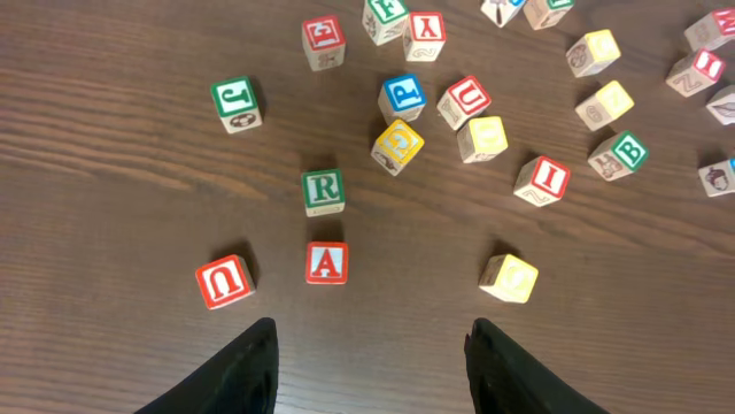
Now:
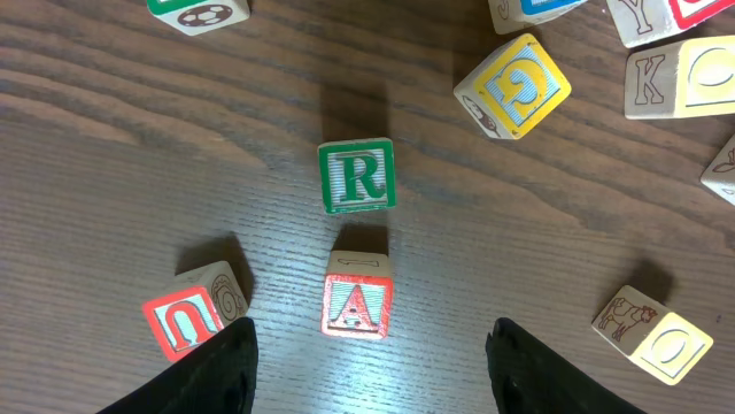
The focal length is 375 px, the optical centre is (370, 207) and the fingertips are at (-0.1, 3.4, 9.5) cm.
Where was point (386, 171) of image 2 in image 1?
[338, 185]
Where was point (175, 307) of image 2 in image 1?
[216, 270]
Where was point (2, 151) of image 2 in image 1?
[111, 198]
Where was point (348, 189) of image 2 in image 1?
[318, 194]
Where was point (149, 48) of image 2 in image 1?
[208, 141]
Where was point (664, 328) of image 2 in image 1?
[508, 265]
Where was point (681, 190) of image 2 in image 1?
[505, 199]
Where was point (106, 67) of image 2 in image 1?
[182, 150]
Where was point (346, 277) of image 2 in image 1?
[320, 245]
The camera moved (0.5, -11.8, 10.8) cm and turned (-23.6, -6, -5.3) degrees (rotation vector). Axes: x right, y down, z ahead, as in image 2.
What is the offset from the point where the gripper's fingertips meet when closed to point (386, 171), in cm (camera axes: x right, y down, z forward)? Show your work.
Same point in image 1: (338, 185)
Lens distortion: small
With the camera's turn undone = (338, 185) rotated by (23.6, 6, 5.3) degrees = (387, 15)
Parallax in y = 15 - 171 = -156 px
Pixels from centre = 15 - 207 = -192 px
Depth = (focal length * move down - pixels from centre * move ahead) / parallax = (375 * (-11.8) - (-192) * 10.8) / (-156) = (-4425 - (-2073.6)) / (-156) = -2351.4 / (-156) = 15.1 cm
Right of the camera = (x - centre x) * depth / focal length = (386 - 370) * 15.1 / 375 = 0.6 cm
Down from the camera = (y - centre y) * depth / focal length = (171 - 207) * 15.1 / 375 = -1.4 cm
Offset = (right, down, depth) - fingertips = (0.6, -1.4, 15.1) - (-0.1, 3.4, 9.5) = (0.7, -4.8, 5.6) cm
If I closed now, would that point be between the fingertips? no
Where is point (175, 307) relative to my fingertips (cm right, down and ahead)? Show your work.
Same point in image 1: (216, 270)
Lens distortion: small
With the camera's turn undone = (216, 270) rotated by (23.6, 6, 5.3) degrees = (260, 101)
Parallax in y = 101 - 307 = -206 px
Pixels from centre = 101 - 207 = -106 px
Depth = (focal length * move down - pixels from centre * move ahead) / parallax = (375 * (-11.8) - (-106) * 10.8) / (-206) = (-4425 - (-1144.8)) / (-206) = -3280.2 / (-206) = 15.9 cm
Right of the camera = (x - centre x) * depth / focal length = (175 - 370) * 15.9 / 375 = -8.3 cm
Down from the camera = (y - centre y) * depth / focal length = (307 - 207) * 15.9 / 375 = 4.2 cm
Offset = (right, down, depth) - fingertips = (-8.3, 4.2, 15.9) - (-0.1, 3.4, 9.5) = (-8.2, 0.8, 6.4) cm
If I closed now, would that point be between the fingertips? no
